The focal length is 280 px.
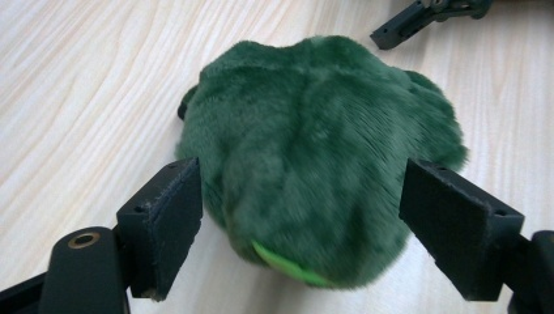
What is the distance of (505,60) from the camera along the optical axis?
231 millimetres

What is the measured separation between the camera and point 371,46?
0.234m

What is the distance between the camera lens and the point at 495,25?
0.808ft

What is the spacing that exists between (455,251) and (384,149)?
59 millimetres

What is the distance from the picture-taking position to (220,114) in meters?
0.150

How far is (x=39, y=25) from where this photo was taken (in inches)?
9.07

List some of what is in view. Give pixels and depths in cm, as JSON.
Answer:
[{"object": "plush toy", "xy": [314, 143], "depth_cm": 13.2}]

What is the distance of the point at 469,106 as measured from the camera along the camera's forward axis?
0.213 m

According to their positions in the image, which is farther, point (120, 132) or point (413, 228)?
point (120, 132)

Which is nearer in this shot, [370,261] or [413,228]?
[413,228]

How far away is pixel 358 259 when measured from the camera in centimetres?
12.3

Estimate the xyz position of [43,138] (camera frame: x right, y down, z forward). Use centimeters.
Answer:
(-15.8, -1.3, 19.1)

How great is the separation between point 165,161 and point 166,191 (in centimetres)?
12.0

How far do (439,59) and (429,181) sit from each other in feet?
0.625

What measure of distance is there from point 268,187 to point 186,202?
46 mm

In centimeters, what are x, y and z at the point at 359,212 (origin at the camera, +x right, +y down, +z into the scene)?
(3.6, 2.4, 12.5)

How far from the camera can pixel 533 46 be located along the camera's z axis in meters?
0.239

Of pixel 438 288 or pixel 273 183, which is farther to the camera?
pixel 438 288
